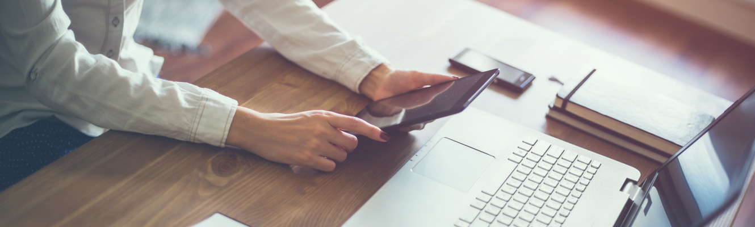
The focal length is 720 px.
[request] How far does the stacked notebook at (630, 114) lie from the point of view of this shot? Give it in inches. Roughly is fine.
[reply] 34 inches.
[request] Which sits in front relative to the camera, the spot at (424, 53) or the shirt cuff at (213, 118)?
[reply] The shirt cuff at (213, 118).
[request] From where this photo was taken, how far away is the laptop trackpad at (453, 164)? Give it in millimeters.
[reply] 791 millimeters.
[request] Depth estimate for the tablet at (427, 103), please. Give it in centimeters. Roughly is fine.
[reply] 81 centimeters.
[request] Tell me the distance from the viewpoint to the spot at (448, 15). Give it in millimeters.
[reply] 1121 millimeters.
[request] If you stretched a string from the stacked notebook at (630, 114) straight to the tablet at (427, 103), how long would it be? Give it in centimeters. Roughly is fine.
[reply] 25 centimeters.
